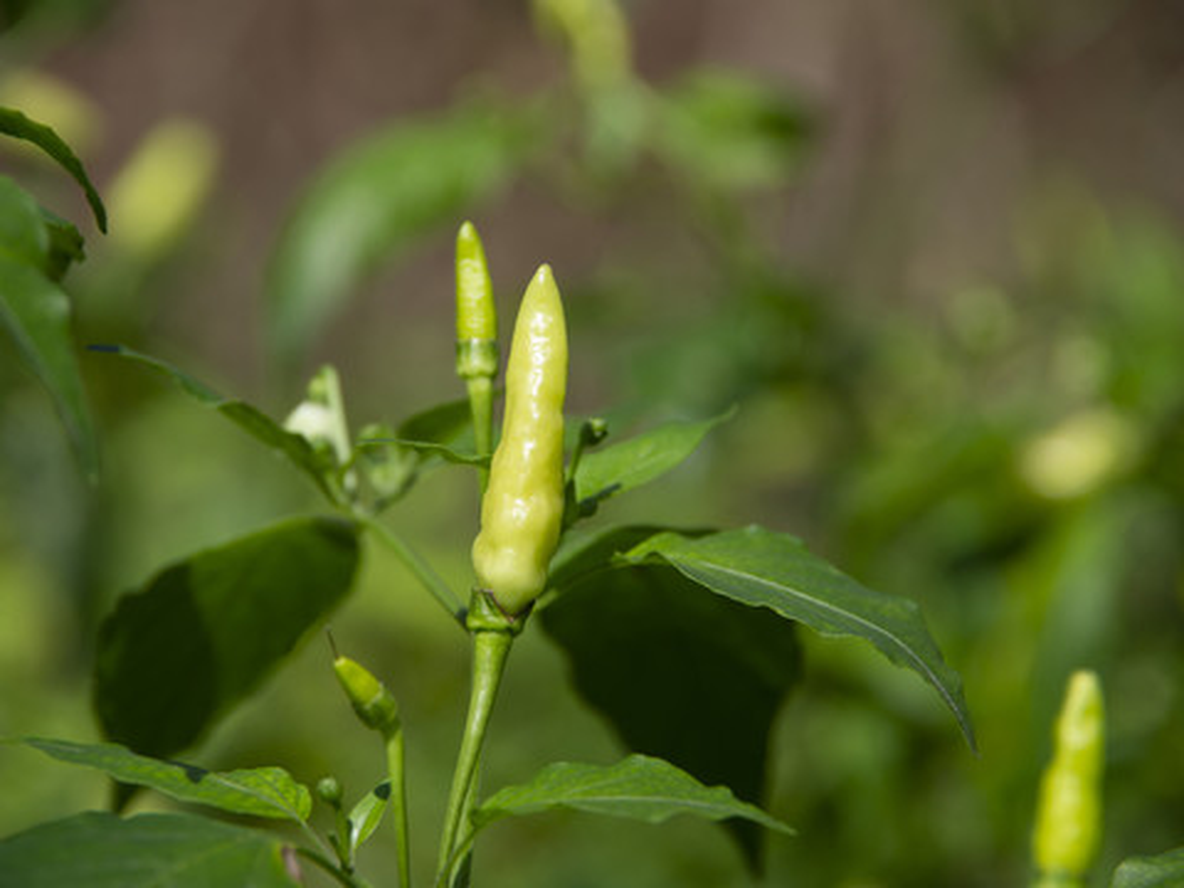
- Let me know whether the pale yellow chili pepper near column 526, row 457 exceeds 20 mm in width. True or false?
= false
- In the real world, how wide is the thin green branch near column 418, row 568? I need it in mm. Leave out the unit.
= 2
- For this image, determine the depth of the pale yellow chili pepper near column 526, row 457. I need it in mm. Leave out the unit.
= 244
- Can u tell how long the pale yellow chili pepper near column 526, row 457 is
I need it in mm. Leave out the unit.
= 40
